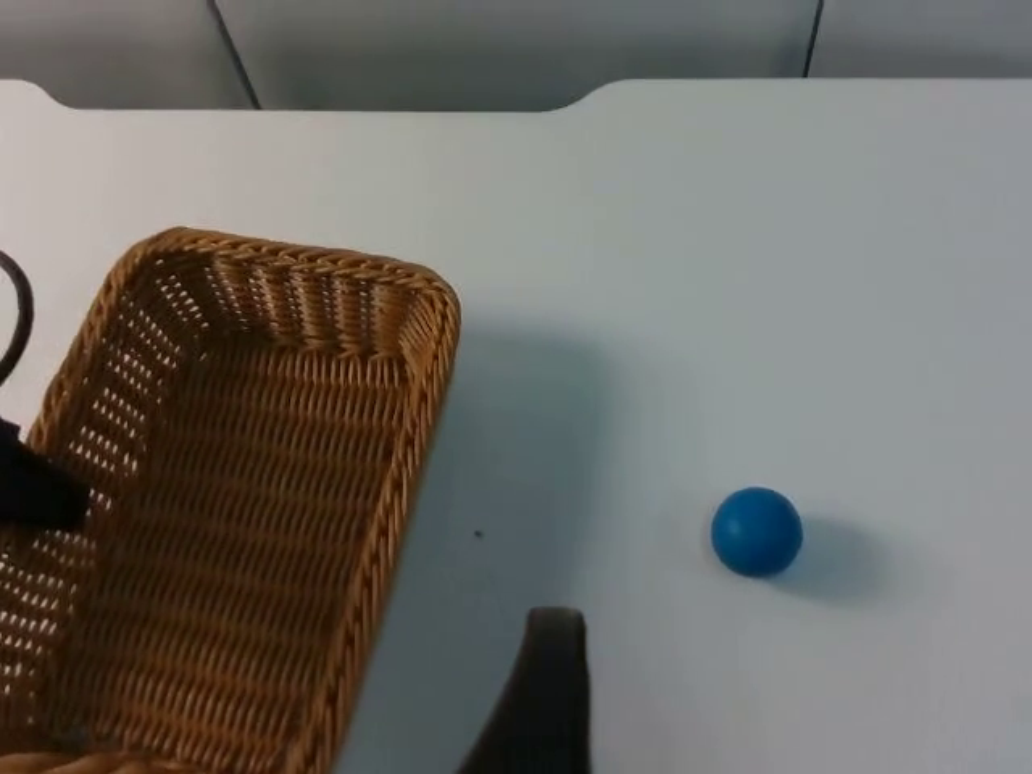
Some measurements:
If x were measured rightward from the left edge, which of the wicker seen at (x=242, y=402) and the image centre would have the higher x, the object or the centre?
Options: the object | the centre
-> the centre
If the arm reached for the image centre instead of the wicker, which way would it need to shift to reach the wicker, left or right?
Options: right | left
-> left
